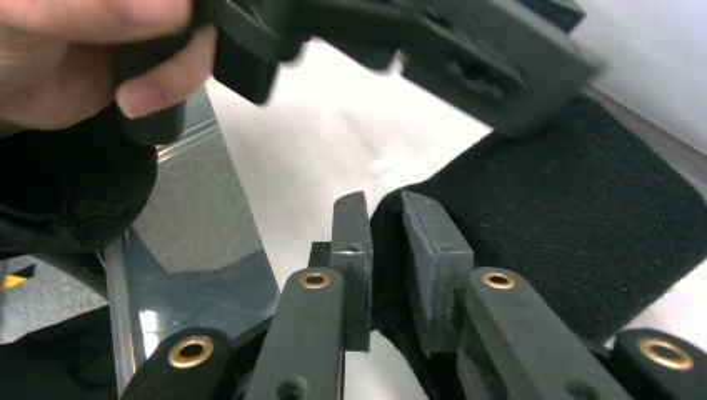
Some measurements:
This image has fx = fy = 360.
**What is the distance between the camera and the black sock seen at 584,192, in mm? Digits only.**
80

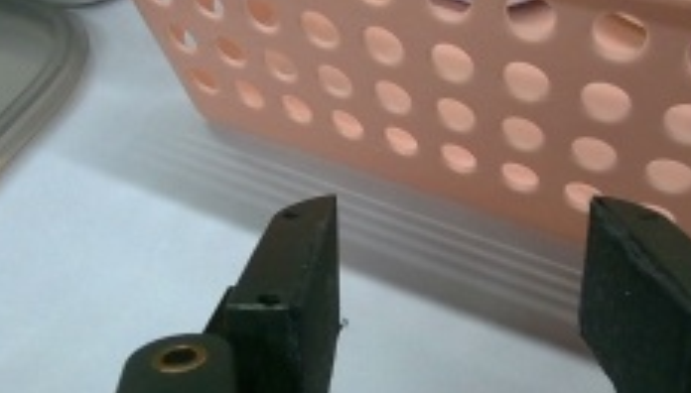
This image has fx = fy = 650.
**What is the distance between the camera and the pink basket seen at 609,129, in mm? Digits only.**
117

